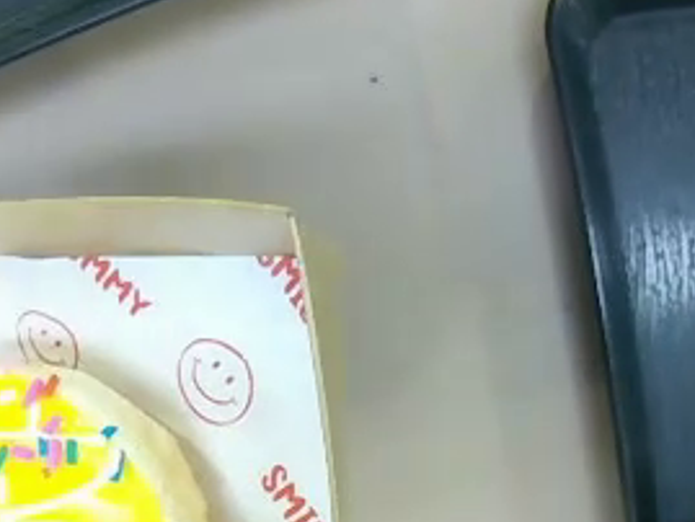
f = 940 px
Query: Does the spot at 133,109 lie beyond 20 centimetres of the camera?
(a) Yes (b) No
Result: a
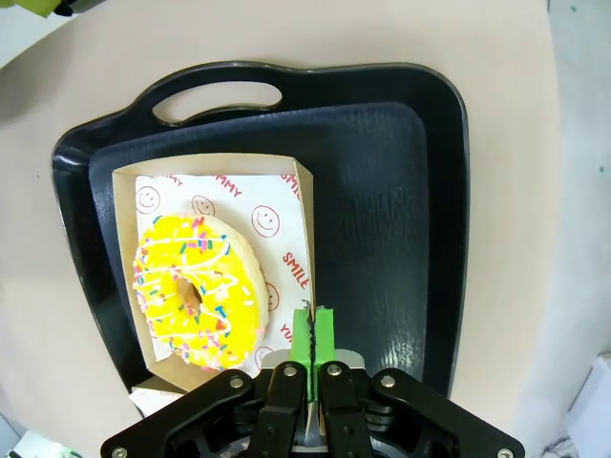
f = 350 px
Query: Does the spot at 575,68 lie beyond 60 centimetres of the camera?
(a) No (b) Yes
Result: b
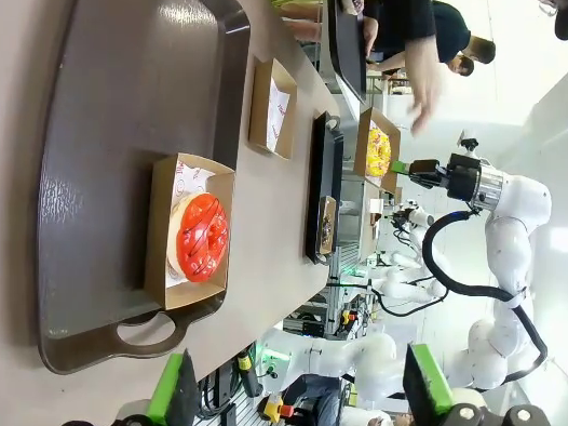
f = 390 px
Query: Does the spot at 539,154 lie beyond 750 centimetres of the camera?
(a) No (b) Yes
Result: a
